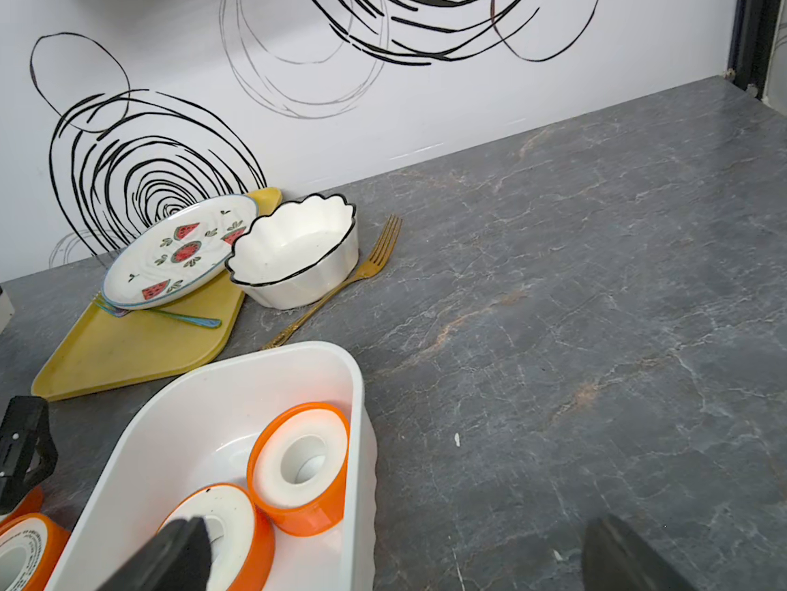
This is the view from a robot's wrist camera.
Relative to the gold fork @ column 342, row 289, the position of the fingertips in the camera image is lower.
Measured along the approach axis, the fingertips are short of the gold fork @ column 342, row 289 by 330mm.
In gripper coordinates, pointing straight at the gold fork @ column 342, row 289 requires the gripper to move down.
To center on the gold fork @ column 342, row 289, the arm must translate left.
